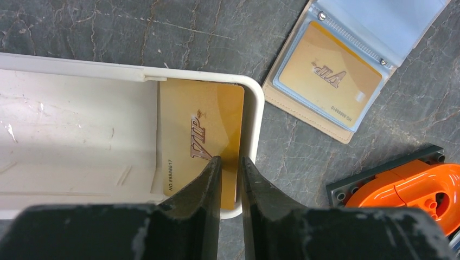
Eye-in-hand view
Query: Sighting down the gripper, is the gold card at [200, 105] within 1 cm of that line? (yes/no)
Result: No
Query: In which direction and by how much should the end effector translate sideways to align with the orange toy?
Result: For the orange toy: 18.4 cm to the right.
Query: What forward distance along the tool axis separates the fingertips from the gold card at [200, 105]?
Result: Close to 2.1 cm.
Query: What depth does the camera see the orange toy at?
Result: About 22.7 cm from the camera.
